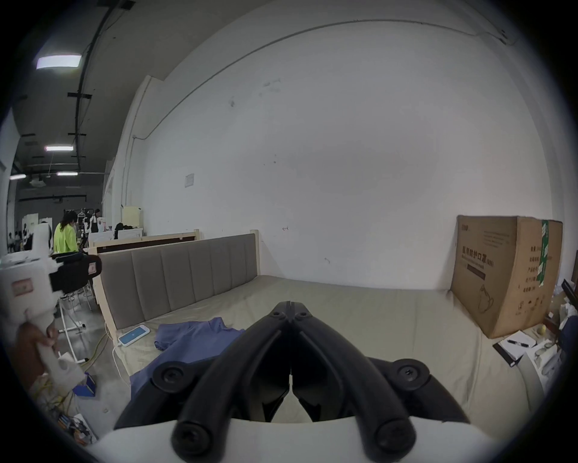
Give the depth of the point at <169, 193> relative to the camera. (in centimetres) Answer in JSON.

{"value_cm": 215.3}

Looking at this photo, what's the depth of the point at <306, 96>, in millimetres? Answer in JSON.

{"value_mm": 1145}

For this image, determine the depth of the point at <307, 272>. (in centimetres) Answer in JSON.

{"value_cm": 126.3}

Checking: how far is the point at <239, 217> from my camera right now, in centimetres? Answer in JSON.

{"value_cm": 152.0}

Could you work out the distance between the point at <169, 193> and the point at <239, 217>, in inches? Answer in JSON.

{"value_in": 61.9}

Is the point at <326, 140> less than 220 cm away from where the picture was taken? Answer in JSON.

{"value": true}

